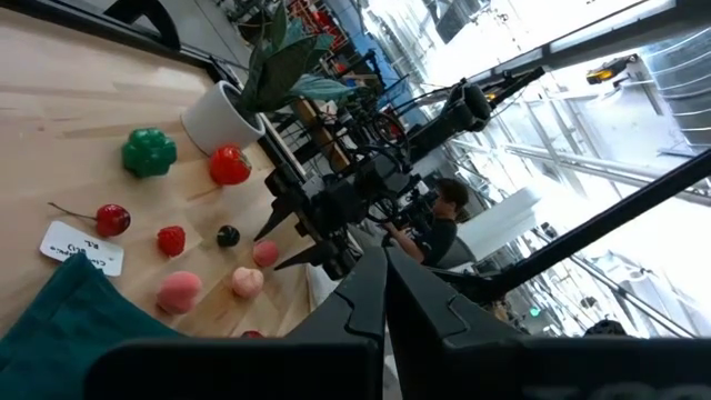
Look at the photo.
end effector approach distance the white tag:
5 in
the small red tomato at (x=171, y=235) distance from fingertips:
11 in
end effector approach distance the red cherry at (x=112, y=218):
6 in
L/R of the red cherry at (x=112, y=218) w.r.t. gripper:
left
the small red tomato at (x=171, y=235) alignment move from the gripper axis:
left: 7 in and down: 3 in
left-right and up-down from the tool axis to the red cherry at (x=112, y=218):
left: 8 in and down: 2 in
